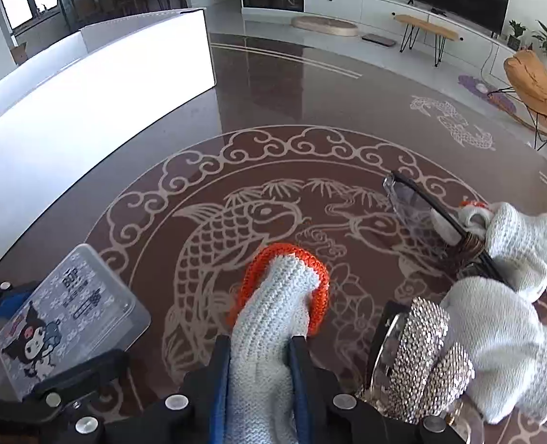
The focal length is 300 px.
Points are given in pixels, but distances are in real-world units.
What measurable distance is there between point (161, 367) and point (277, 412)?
7.2 cm

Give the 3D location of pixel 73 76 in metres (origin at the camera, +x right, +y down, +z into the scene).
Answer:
(-0.150, -0.122, 0.173)

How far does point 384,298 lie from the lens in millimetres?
148

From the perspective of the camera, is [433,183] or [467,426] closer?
[467,426]

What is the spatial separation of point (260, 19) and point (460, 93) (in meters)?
2.148

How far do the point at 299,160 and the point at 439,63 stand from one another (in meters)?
2.453

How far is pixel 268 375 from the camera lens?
0.304 ft

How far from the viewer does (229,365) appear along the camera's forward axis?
95 mm

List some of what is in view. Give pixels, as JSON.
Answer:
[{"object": "orange cuff", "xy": [282, 249]}]

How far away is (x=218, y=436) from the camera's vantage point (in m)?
0.062

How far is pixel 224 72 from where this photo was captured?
0.337 metres

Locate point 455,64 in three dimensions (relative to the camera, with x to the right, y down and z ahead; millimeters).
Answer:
(1462, -1342, 1840)

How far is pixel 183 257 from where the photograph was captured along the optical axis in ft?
0.545

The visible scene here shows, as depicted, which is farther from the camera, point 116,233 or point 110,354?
point 116,233

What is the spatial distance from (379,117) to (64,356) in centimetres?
30.2

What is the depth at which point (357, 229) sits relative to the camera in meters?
0.177

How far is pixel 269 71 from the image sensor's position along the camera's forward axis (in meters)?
0.334
